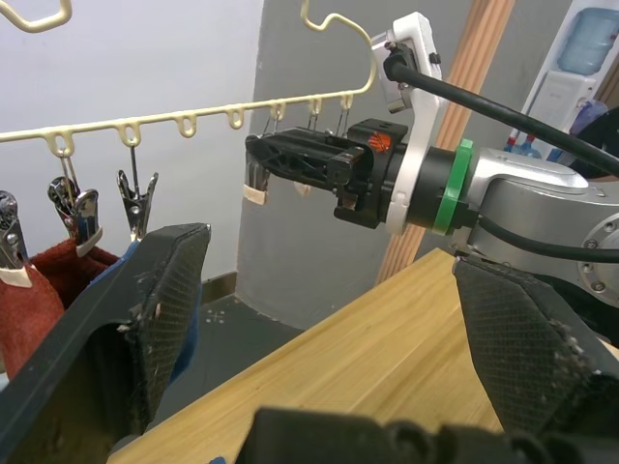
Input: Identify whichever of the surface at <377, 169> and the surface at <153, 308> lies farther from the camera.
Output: surface at <377, 169>
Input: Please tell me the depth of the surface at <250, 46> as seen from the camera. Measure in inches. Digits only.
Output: 36.9
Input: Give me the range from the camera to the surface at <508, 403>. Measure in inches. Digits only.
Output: 3.1
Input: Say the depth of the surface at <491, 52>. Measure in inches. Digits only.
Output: 17.2
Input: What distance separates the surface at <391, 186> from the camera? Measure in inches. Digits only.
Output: 8.2
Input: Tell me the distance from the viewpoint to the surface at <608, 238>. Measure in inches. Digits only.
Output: 7.2
